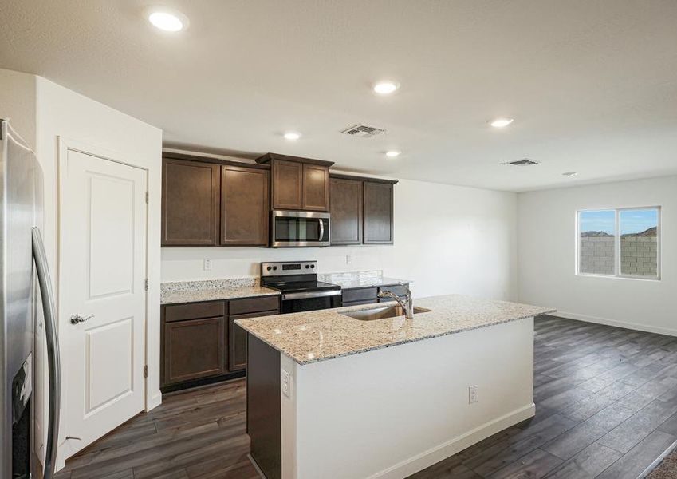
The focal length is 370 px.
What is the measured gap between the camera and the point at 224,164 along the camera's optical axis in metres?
3.89

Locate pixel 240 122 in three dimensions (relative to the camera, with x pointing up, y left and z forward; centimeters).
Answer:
(99, 83, 309)

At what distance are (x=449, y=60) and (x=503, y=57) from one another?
0.94 ft

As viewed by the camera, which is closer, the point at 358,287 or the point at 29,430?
the point at 29,430

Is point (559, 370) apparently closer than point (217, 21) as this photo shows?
No

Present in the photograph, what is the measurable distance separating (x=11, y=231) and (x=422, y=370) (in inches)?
84.3

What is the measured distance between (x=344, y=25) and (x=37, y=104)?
6.20 ft

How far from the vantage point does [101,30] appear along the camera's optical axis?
1.76 metres

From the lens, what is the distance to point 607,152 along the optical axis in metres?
4.09

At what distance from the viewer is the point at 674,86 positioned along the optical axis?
2.35m

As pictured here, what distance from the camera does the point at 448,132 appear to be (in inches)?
134

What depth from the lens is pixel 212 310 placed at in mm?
3588

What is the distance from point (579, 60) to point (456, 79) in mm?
642

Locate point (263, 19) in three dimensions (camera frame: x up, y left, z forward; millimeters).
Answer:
(998, 340, 1666)

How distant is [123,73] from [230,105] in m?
0.71

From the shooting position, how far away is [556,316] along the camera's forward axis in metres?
6.89

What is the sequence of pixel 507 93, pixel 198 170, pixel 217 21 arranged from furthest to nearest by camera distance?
pixel 198 170
pixel 507 93
pixel 217 21

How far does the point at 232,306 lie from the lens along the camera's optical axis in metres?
3.69

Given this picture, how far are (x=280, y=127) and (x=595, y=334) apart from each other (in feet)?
18.3

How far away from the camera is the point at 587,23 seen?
1.67 metres

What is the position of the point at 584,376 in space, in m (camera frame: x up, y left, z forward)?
(-1.46, -2.64, 3.93)

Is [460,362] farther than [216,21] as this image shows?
Yes

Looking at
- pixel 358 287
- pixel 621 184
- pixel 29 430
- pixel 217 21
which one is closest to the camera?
pixel 29 430
